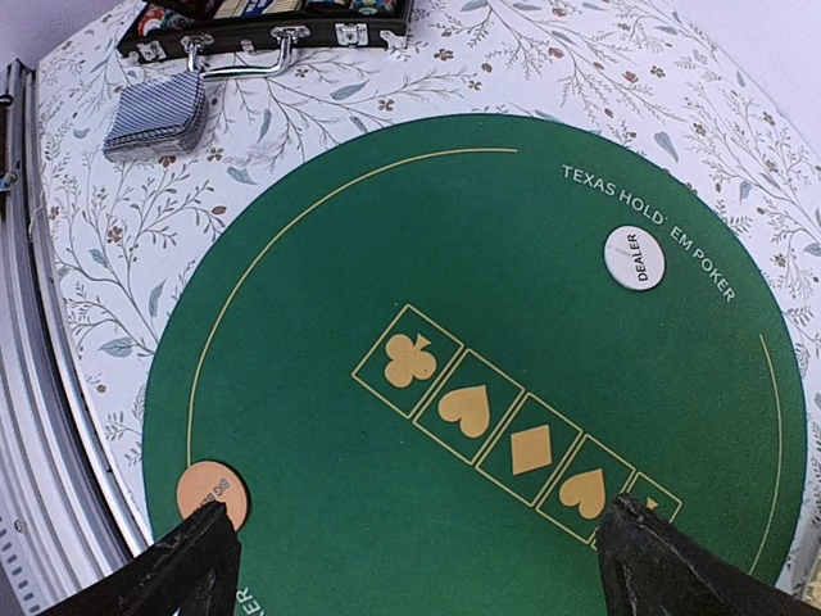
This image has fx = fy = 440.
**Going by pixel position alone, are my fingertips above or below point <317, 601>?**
above

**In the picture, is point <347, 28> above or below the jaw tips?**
above

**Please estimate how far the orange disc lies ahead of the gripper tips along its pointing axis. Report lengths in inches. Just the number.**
4.0

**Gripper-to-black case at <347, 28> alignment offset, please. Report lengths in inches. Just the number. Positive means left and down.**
(2.2, -6.4)

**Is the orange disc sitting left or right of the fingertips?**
left

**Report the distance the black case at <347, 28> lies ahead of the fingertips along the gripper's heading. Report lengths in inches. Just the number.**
12.6

